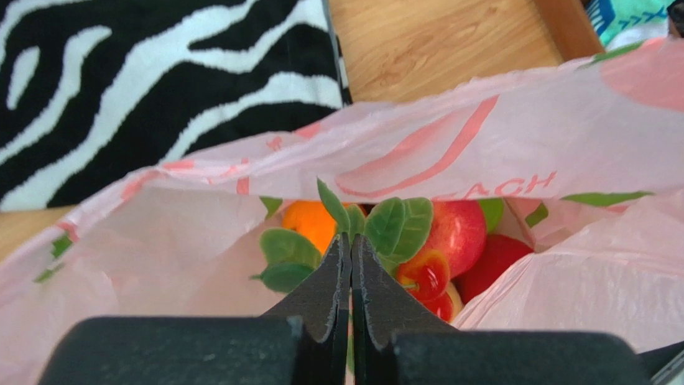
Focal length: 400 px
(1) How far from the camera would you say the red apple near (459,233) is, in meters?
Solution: I'd say 0.269 m.
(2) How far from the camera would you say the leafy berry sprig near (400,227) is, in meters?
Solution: I'd say 0.146 m.
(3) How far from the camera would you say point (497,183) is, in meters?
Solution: I'd say 0.202 m.
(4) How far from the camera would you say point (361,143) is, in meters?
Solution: I'd say 0.160 m.
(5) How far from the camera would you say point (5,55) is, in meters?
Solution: I'd say 0.380 m.
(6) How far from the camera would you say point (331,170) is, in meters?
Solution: I'd say 0.166 m.
